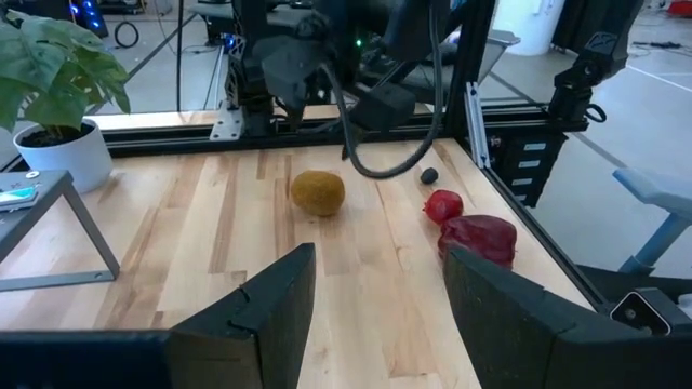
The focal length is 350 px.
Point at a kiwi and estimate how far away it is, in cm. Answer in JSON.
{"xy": [317, 193], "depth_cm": 45.0}
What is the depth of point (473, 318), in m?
0.087
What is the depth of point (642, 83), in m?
3.498
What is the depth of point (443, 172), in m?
0.571
